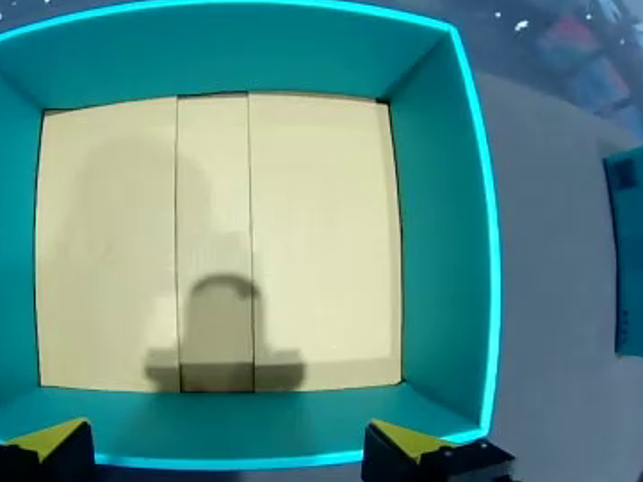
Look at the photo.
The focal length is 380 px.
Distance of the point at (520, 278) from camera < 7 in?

No

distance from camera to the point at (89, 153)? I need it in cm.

Around 30.2 cm

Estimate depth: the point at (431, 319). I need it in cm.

Around 30.5 cm

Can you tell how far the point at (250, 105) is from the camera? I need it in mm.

Around 341 mm

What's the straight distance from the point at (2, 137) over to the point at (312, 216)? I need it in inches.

Around 11.3 in

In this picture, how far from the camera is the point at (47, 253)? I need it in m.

Around 0.284 m

